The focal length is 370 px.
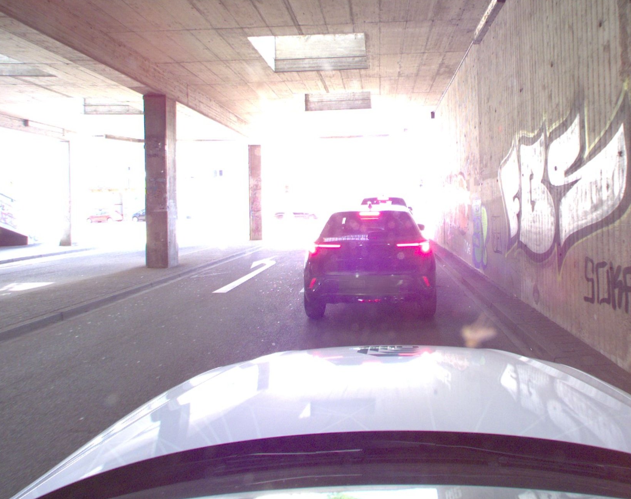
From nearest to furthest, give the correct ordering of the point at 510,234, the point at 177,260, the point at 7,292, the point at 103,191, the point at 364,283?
the point at 364,283
the point at 510,234
the point at 7,292
the point at 177,260
the point at 103,191

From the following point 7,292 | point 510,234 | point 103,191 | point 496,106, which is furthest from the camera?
point 103,191

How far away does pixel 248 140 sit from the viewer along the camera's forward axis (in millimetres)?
15110

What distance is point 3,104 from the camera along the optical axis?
13.3m

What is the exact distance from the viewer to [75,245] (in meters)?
18.3

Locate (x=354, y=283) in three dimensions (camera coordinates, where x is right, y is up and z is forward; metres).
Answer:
(0.51, -0.40, 4.69)

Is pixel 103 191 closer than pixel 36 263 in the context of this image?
No

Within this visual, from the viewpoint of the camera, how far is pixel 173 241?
9.81m

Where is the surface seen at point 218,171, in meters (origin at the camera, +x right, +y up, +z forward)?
(-12.04, 10.14, 50.66)

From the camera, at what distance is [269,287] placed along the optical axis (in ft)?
24.3

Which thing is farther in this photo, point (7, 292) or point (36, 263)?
point (36, 263)

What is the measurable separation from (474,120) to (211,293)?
6.17 metres

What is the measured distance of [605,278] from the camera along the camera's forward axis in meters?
3.07

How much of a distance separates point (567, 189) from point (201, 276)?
24.4 ft

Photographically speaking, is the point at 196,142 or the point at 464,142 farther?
the point at 196,142

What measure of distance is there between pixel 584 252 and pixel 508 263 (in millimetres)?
2418

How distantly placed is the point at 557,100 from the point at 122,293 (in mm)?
7271

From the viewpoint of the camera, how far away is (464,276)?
281 inches

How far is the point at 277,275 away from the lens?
28.2 feet

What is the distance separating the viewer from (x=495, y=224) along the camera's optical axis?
20.6 ft

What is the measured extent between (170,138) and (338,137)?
31.7 ft

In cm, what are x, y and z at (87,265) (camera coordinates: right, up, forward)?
(-607, -33, 1174)

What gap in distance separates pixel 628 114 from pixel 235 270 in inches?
328
